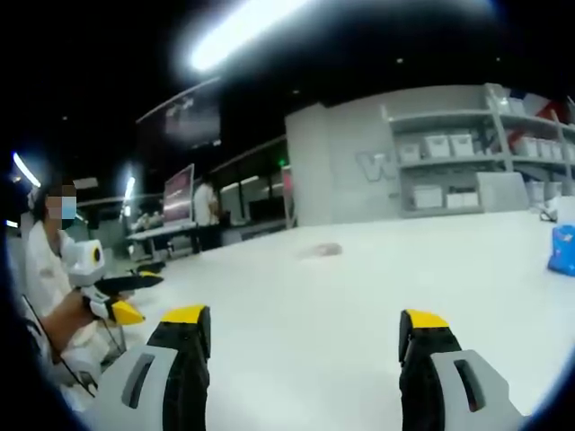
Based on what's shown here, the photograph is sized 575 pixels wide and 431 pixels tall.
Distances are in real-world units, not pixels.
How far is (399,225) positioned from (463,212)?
1587 millimetres

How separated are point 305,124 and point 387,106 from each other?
4.711 feet

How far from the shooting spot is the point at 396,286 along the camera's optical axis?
0.253 meters

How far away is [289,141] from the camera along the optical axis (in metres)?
3.179

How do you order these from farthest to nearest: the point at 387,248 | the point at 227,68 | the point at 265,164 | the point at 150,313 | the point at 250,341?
the point at 265,164 > the point at 227,68 > the point at 387,248 > the point at 150,313 > the point at 250,341

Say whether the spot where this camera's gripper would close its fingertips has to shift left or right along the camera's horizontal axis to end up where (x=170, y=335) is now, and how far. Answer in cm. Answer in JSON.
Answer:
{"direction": "left", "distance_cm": 7.0}

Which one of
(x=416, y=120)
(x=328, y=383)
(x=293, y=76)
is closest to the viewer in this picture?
(x=328, y=383)

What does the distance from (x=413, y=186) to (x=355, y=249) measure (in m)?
2.190

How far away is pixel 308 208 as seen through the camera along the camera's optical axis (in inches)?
120.40

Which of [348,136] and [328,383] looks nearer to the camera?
[328,383]

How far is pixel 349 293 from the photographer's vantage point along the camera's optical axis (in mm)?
268

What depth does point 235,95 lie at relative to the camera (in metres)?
2.500

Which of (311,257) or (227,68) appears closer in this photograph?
(311,257)

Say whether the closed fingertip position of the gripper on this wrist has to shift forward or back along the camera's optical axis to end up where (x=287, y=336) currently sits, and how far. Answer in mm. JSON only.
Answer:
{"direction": "forward", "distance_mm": 55}

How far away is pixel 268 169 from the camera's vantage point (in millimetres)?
3753

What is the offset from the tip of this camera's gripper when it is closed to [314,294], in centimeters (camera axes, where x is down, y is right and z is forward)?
(6.0, 1.4, 15.5)

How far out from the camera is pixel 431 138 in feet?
4.731

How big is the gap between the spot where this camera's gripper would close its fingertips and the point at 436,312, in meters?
0.159

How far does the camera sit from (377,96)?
2304 millimetres

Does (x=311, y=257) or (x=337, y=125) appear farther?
(x=337, y=125)

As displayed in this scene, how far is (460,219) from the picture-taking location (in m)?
0.666

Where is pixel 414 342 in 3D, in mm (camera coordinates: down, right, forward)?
(54, 51, 60)

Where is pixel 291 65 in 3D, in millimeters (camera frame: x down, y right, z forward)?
(-2181, -104, 2009)

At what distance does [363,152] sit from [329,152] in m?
0.546

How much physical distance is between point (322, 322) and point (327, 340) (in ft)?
0.117

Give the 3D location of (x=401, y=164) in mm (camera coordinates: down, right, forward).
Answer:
(-613, 1102, 1782)

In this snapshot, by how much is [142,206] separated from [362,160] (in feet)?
16.761
